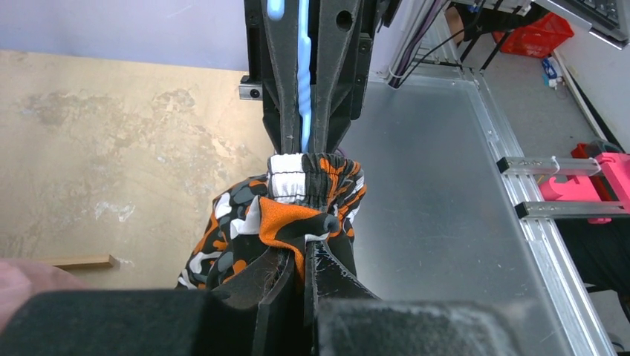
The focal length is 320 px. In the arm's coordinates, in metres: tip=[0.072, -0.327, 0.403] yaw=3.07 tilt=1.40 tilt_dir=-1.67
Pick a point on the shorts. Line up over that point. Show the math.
Shorts: at (293, 215)
Spot straight below the gripper: (303, 234)
Error right in the image ≈ -0.007 m
Error up in the image ≈ -0.003 m
Image right, in the arm's axes = (cos(yaw), sin(yaw)) = (cos(3.07), sin(3.07)) = (-0.997, 0.072)
Image up, in the arm's axes = (-sin(yaw), cos(yaw)) = (-0.072, -0.997)
Move = error right × image right + error up × image up = -0.007 × (-0.997, 0.072) + (-0.003) × (-0.072, -0.997) = (0.007, 0.002) m
Goal = tip + move = (0.072, -0.327) + (0.007, 0.002) = (0.079, -0.325) m
Distance to move = √(0.007² + 0.002²) = 0.007 m
Lined up to begin with (within 0.02 m)? 0.007 < 0.02, so yes
